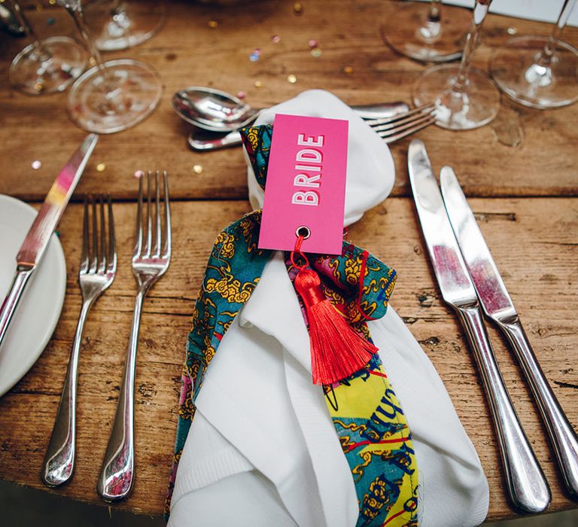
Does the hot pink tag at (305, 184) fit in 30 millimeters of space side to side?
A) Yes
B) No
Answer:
B)
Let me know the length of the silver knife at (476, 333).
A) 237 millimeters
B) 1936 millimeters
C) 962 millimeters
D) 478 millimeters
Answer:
A)
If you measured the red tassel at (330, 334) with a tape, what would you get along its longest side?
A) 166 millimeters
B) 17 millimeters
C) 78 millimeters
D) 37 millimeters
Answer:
C)
